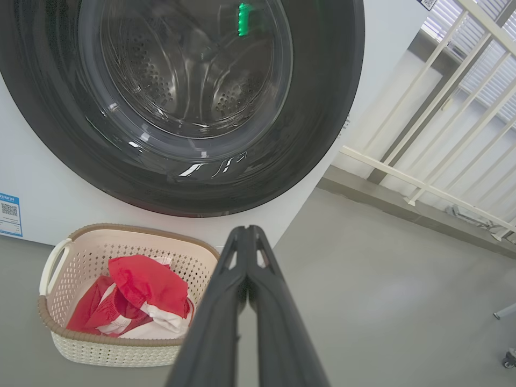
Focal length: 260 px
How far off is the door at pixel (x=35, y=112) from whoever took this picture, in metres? around 0.345 metres
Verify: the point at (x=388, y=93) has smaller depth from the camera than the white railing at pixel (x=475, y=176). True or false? true
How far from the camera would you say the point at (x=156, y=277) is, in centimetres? around 45.9 centimetres
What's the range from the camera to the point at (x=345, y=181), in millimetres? around 1504 millimetres
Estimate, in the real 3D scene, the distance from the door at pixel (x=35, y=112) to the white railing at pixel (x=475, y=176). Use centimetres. around 218.1 centimetres
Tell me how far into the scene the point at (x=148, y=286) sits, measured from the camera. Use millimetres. around 439 millimetres
